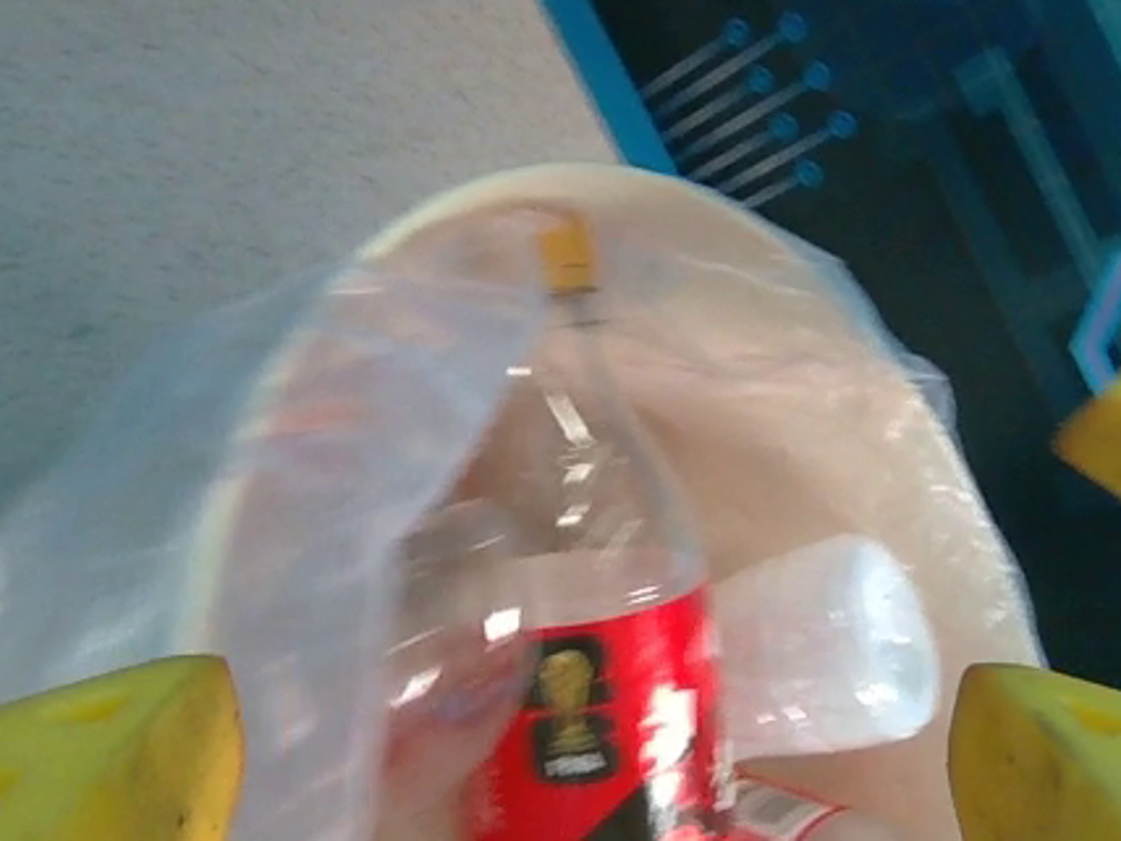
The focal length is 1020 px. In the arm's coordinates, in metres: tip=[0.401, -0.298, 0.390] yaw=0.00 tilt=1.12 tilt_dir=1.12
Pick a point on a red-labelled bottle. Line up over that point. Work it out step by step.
Red-labelled bottle: pixel (595, 727)
Going straight down, the gripper lands at: (281, 757)
Gap right in the picture ≈ 0.094 m
Gap up in the picture ≈ 0.015 m
Picture right, in the arm's axes = (cos(yaw), sin(yaw)) = (cos(0.00), sin(0.00)) = (1.000, 0.000)
Picture up, in the arm's axes = (-sin(yaw), cos(yaw)) = (0.000, 1.000)
Move = gap right × picture right + gap up × picture up = 0.094 × (1.000, 0.000) + 0.015 × (0.000, 1.000) = (0.094, 0.015) m
Goal = tip + move = (0.401, -0.298) + (0.094, 0.015) = (0.495, -0.283) m
Length of the move = √(0.094² + 0.015²) = 0.095 m
Lined up to begin with (within 0.02 m)? 0.095 ≥ 0.02, so no
